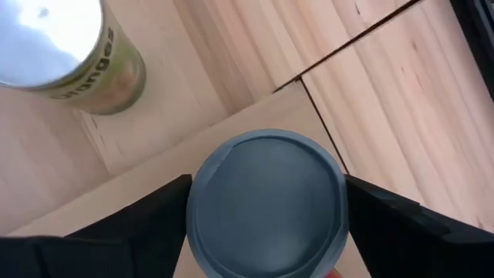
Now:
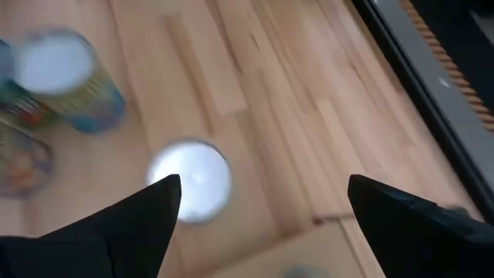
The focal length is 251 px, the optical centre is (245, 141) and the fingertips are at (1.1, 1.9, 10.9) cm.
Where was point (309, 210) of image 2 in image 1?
[268, 84]
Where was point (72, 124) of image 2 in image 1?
out of view
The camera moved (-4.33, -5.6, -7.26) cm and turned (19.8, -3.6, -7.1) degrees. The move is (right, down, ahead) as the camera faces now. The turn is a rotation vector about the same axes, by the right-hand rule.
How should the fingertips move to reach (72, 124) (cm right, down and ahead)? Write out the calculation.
Same point in image 1: out of view, so can't triangulate
Depth ≈ 27.4 cm
Right of the camera ≈ -19.1 cm
Down from the camera ≈ -1.8 cm
From the fingertips = (right, down, depth) - fingertips = (-19.1, -1.8, 27.4) - (1.1, 1.9, 10.9) = (-20.2, -3.7, 16.5) cm
Would closing now pinch that exact spot? no
